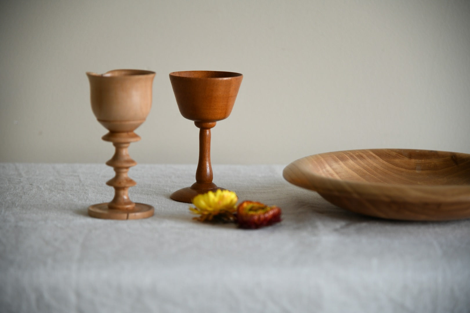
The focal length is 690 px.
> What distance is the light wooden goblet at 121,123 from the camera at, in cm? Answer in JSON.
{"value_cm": 57.4}
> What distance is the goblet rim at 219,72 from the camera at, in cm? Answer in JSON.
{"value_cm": 67.1}
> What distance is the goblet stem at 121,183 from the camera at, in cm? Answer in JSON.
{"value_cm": 59.5}
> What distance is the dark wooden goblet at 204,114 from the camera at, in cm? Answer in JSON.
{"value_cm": 63.1}
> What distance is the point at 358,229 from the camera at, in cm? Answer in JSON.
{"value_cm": 57.7}
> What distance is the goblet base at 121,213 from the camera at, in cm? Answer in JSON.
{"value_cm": 59.6}
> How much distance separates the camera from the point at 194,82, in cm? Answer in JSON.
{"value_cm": 61.5}
